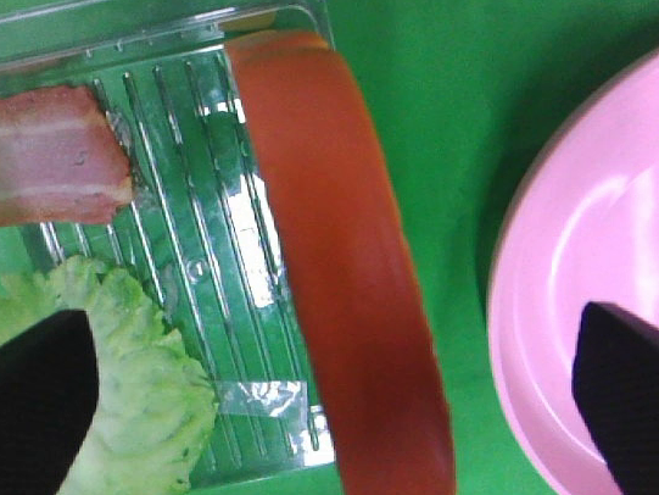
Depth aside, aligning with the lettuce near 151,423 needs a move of 0.069 m to the left and 0.094 m down.
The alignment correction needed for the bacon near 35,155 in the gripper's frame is 0.106 m to the left and 0.007 m up.
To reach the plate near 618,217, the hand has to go right.
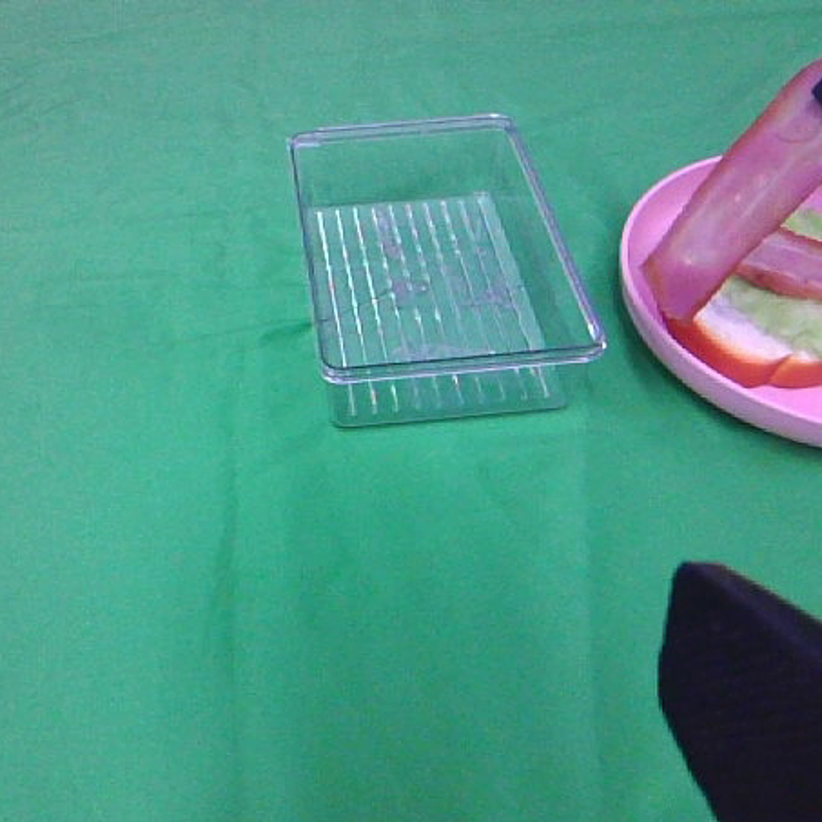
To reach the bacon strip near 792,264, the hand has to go right.
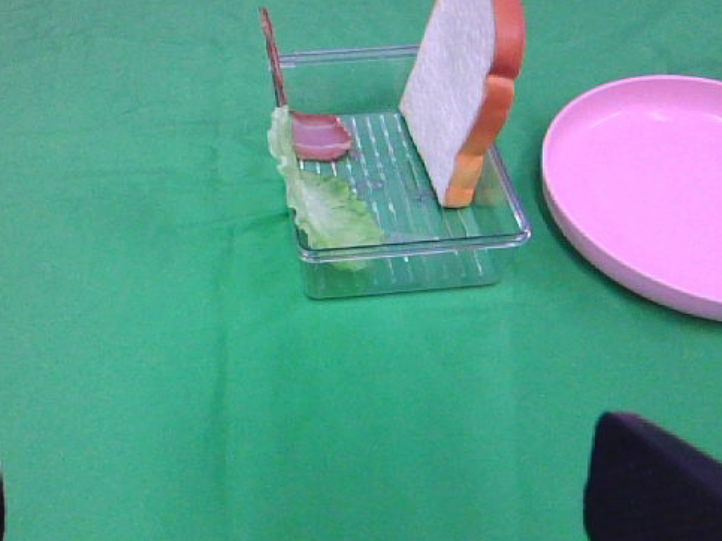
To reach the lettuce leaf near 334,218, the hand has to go right.
